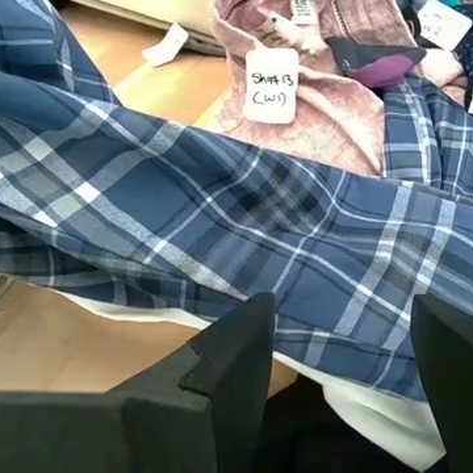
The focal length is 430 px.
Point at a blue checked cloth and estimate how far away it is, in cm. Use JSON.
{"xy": [88, 197], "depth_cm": 12.5}
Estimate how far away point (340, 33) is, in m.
0.335
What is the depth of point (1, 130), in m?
0.119
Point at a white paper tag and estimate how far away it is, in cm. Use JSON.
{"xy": [270, 104], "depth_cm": 28.0}
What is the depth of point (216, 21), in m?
0.292
